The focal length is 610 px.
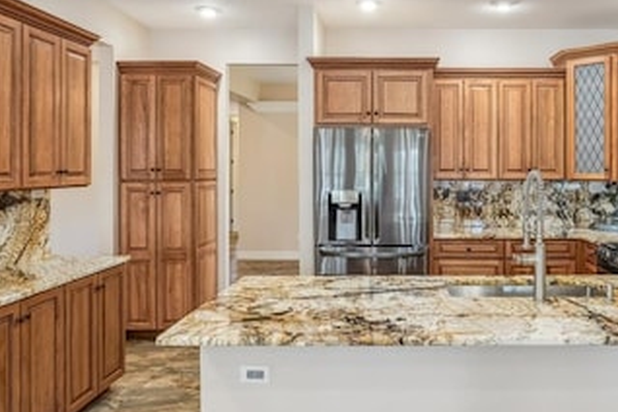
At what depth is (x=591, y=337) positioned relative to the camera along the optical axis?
202 centimetres

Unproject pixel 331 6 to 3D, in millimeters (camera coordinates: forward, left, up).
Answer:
(5022, -203, 1666)

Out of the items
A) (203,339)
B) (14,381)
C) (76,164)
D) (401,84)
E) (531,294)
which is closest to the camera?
(203,339)

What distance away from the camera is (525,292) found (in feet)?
9.29

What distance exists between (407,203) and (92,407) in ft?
8.44

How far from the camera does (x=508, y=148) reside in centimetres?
527

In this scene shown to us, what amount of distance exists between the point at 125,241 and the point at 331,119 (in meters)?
2.15

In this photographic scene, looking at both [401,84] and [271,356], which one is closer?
[271,356]

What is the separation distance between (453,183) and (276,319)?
3683 mm

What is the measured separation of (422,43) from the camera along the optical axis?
5.65 m

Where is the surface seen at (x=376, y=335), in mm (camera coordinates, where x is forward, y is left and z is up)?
(2168, -247, -450)

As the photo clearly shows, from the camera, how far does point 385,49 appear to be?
5701mm

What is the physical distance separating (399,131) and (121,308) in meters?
2.40

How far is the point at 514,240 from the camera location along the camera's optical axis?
4.96 m

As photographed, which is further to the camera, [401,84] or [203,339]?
[401,84]

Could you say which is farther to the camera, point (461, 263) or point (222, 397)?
point (461, 263)

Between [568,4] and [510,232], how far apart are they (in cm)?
199

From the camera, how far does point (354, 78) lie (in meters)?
4.96

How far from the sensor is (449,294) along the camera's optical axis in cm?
280

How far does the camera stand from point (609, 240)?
14.8ft

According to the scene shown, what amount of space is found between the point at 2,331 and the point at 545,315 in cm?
251

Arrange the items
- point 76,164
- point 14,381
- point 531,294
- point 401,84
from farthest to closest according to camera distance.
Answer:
point 401,84
point 76,164
point 14,381
point 531,294

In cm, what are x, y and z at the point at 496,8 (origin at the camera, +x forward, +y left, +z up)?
(484, -158, 165)
